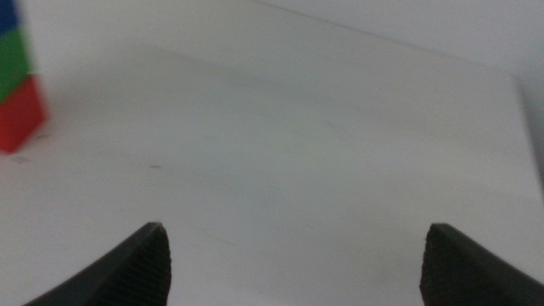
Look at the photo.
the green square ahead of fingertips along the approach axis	22.2 centimetres
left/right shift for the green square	21.6 centimetres to the left
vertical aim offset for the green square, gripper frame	1.6 centimetres up
